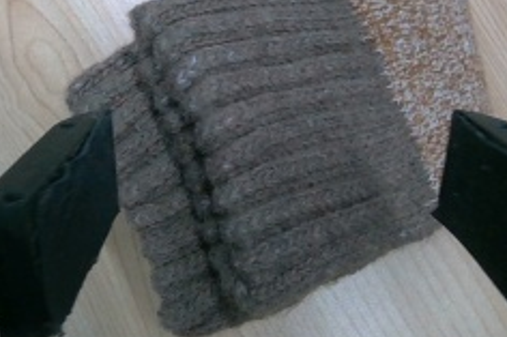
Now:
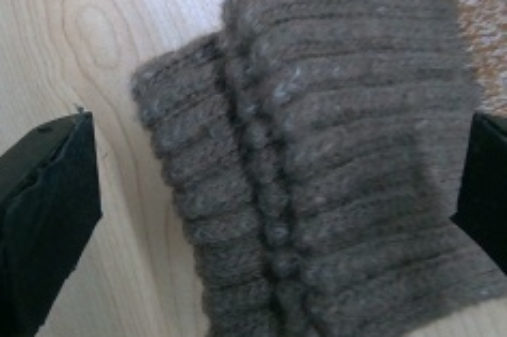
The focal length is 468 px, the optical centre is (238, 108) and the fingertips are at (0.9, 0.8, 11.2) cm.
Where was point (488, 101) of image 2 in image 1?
[390, 67]
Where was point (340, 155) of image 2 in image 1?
[243, 126]
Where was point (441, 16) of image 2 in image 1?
out of view
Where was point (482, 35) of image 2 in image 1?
[374, 9]
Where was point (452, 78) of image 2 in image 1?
[350, 50]
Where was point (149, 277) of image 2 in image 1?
[122, 280]
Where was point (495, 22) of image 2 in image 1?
out of view
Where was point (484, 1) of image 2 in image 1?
out of view
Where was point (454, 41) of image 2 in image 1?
[349, 18]
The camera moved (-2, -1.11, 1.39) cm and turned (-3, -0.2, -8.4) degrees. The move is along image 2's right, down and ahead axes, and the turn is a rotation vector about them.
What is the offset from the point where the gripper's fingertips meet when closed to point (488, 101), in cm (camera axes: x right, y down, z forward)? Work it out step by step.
In image 1: (390, 67)
Lens distortion: small
With the camera's turn undone = (390, 67) rotated by (3, 0.2, 8.4) degrees = (399, 65)
Shift in x = 399 - 488 = -89 px
Pixels from centre = 399 - 238 = 161 px
Depth = (focal length * move right - pixels from centre * move ahead) / shift = (468 * (-2) - 161 * 1.39) / (-89) = (-936 - 223.79) / (-89) = -1159.79 / (-89) = 13.0 cm
Right of the camera = (x - centre x) * depth / focal length = (488 - 238) * 13.0 / 468 = 6.9 cm
Down from the camera = (y - centre y) * depth / focal length = (101 - 108) * 13.0 / 468 = -0.2 cm
From the fingertips = (right, down, depth) - fingertips = (6.9, -0.2, 13.0) - (0.9, 0.8, 11.2) = (6.0, -1.0, 1.8) cm
Between the fingers? no
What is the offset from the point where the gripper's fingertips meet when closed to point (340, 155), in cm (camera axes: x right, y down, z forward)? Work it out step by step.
In image 1: (243, 126)
Lens distortion: small
With the camera's turn undone = (243, 126) rotated by (3, 0.2, 8.4) degrees = (244, 102)
Shift in x = 244 - 340 = -96 px
Pixels from centre = 244 - 238 = 6 px
Depth = (focal length * move right - pixels from centre * move ahead) / shift = (468 * (-2) - 6 * 1.39) / (-96) = (-936 - 8.34) / (-96) = -944.34 / (-96) = 9.8 cm
Right of the camera = (x - centre x) * depth / focal length = (340 - 238) * 9.8 / 468 = 2.1 cm
Down from the camera = (y - centre y) * depth / focal length = (155 - 108) * 9.8 / 468 = 1.0 cm
From the fingertips = (right, down, depth) - fingertips = (2.1, 1.0, 9.8) - (0.9, 0.8, 11.2) = (1.2, 0.2, -1.4) cm
Between the fingers? yes
